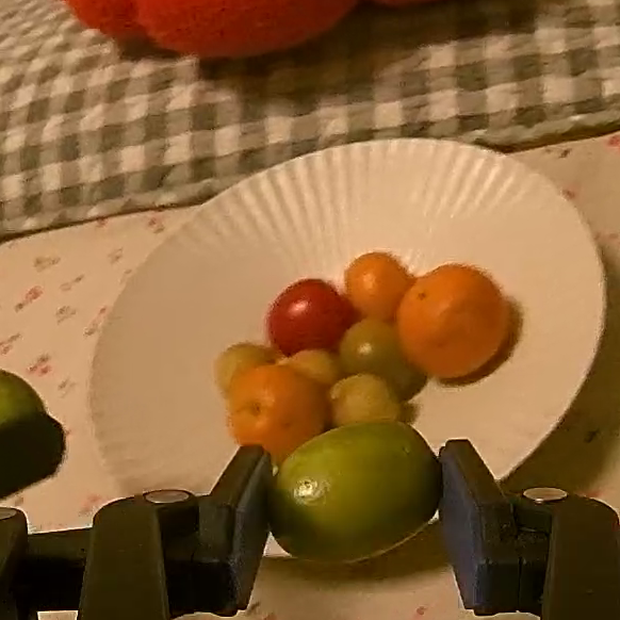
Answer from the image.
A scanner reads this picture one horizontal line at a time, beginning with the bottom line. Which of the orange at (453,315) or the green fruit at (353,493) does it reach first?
the green fruit
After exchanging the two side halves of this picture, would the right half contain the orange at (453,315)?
no
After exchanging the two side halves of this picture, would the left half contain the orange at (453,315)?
yes
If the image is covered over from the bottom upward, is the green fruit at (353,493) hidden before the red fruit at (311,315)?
yes
